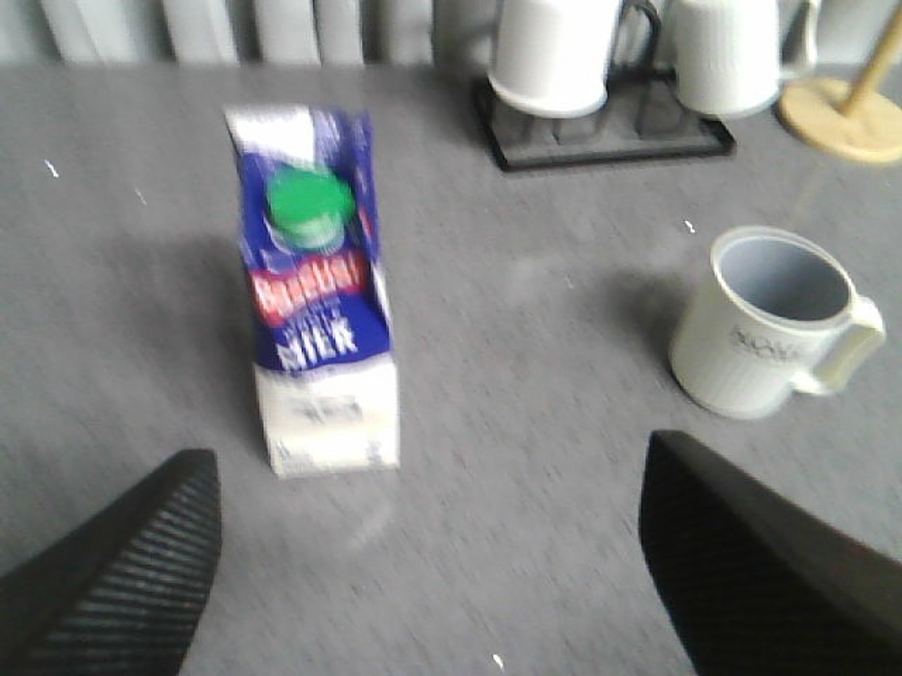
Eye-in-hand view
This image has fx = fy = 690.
Estimate the cup near (778, 324)'s real width, not how big it looks in the image.
11.5 cm
How far does the camera sit from the cup near (778, 324)?
39.8 cm
